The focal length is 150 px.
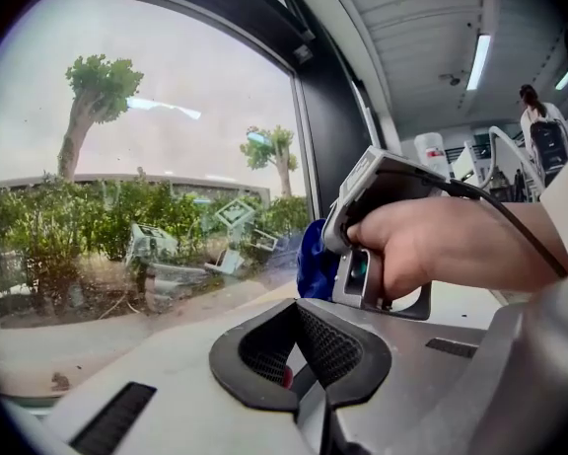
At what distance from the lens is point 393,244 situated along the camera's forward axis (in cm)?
8.8

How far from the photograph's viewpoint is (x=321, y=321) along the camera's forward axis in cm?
7.7

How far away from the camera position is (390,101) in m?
1.953

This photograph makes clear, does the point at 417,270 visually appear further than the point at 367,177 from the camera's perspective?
No

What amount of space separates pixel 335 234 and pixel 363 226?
26mm

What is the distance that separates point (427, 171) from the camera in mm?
85

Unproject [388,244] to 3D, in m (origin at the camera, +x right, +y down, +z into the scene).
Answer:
(0.077, 0.013, 0.096)

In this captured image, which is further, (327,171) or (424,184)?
(327,171)

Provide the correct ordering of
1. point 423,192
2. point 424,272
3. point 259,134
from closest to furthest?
point 424,272 → point 423,192 → point 259,134

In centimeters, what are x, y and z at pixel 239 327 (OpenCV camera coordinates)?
(-2.4, 5.3, 7.0)

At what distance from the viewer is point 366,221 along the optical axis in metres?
0.122

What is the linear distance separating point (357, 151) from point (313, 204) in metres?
0.137

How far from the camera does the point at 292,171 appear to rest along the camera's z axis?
29.7cm

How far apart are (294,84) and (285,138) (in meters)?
0.192

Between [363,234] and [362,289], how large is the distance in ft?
0.163

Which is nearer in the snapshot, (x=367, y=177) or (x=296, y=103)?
(x=367, y=177)

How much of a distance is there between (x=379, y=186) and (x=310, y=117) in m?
0.280

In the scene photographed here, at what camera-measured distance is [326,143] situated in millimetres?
274

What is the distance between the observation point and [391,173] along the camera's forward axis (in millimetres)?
98

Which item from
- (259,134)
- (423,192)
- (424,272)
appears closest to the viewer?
(424,272)

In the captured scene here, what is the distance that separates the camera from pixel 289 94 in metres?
0.299

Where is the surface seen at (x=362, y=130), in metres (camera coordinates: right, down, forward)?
(0.146, -0.182, 0.229)

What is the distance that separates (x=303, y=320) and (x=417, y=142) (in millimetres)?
1910
